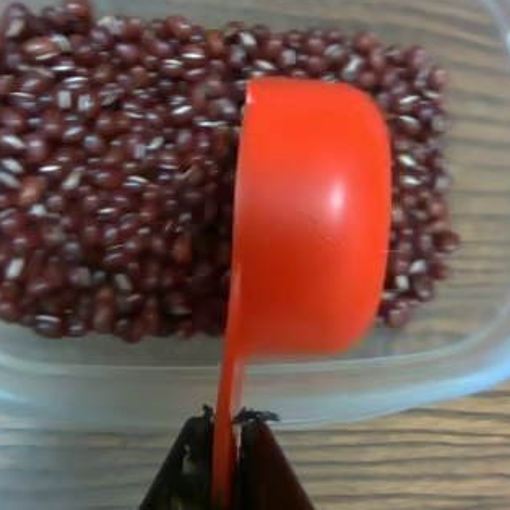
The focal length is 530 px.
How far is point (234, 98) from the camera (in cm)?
15.0
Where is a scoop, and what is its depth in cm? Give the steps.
Location: (314, 158)
Opposite edges: (231, 291), (376, 304)
Size in the image = sqrt((376 - 231)**2 + (304 - 291)**2) = 146 px
Actual size ~ 2.9 cm
Distance from the camera = focal length * actual size / size in the image = 530 * 2.9 / 146 = 10.5 cm
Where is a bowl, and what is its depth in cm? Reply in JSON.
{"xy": [479, 12], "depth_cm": 21.4}
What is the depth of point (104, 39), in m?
0.140
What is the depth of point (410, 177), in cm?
15.6
